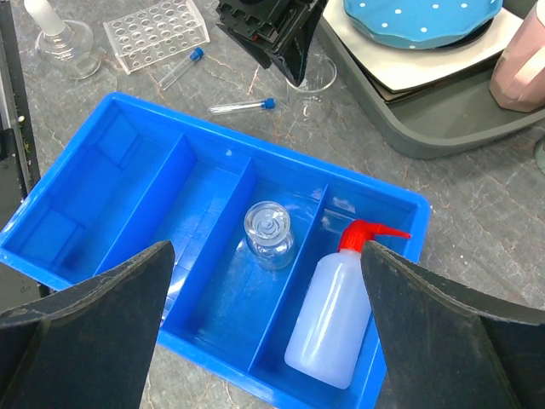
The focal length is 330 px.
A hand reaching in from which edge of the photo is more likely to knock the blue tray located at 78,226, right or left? left
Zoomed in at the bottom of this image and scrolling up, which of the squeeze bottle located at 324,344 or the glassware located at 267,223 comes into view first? the squeeze bottle
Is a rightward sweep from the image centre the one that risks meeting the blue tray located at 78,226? no
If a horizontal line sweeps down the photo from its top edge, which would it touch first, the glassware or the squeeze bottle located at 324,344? the glassware
